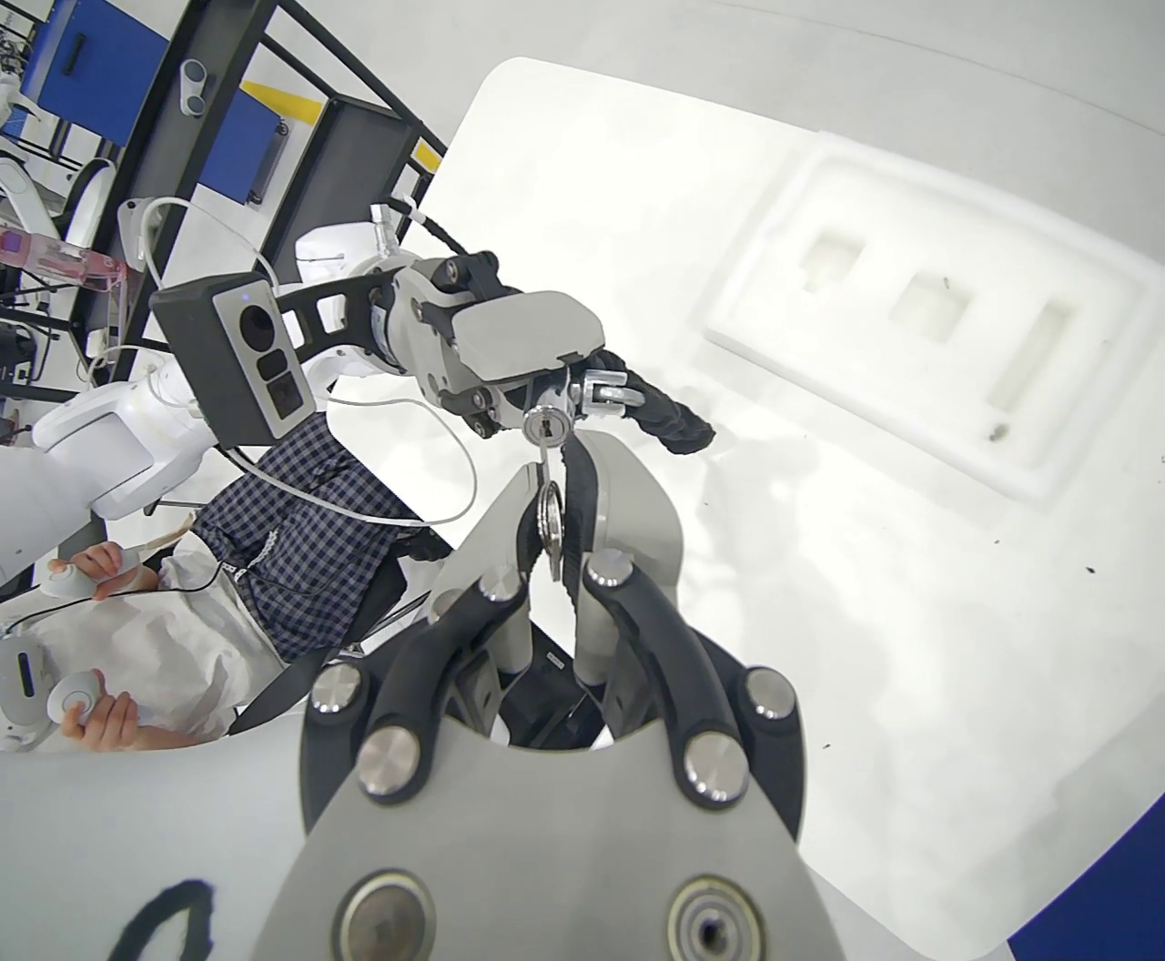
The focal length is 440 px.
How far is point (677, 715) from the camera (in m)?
0.061
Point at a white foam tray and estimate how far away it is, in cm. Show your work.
Position in the image: (936, 305)
Endpoints: (880, 425), (1000, 193)
Size in the image = sqrt((1000 - 880)^2 + (425 - 193)^2) = 261 px
Physical size: about 21.5 cm
Depth = focal length * physical size / size in the image = 440 * 21.5 / 261 = 36.2 cm
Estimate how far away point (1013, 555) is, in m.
0.340
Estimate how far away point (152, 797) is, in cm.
25.6
